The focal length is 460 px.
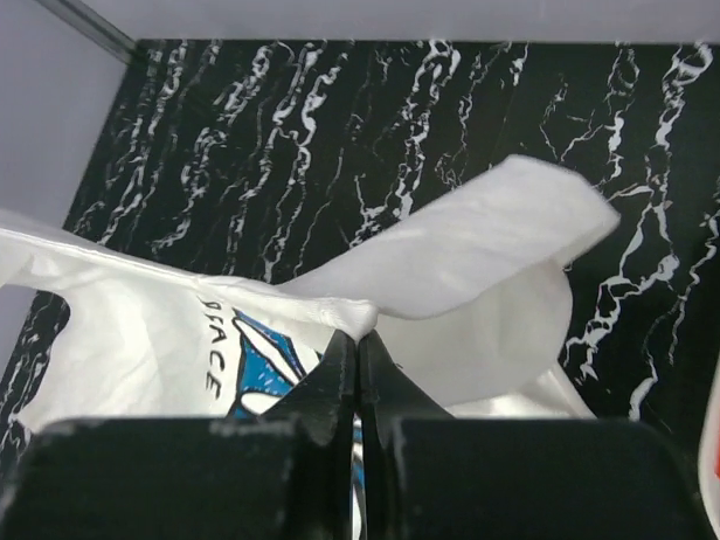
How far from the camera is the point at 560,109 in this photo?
395 mm

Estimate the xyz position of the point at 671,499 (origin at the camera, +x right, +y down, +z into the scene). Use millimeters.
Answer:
(21, 16, 30)

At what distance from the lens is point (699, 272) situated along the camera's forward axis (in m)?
0.323

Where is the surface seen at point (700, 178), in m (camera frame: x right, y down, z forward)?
(0.254, -0.068, 0.337)

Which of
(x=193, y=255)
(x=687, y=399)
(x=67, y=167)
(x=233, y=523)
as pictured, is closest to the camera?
(x=233, y=523)

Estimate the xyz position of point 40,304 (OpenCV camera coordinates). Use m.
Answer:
(-0.462, 0.050, 0.658)

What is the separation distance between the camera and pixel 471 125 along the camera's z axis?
428mm

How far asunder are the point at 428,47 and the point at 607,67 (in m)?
0.172

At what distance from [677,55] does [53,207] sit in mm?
787

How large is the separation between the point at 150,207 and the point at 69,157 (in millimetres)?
211

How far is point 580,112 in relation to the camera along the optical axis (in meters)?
0.387

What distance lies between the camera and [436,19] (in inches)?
17.27

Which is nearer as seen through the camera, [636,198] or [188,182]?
[636,198]

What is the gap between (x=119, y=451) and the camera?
0.108 feet

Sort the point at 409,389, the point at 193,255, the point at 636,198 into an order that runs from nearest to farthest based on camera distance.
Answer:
the point at 409,389 → the point at 636,198 → the point at 193,255

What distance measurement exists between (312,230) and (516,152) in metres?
0.211

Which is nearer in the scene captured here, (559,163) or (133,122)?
(559,163)

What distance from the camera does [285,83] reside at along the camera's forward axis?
1.792 feet

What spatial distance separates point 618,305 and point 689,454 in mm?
108

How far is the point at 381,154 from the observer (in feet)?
1.521

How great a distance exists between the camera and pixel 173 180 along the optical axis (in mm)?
593

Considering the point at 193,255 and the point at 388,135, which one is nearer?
the point at 388,135

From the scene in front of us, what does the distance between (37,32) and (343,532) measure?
2.611 ft
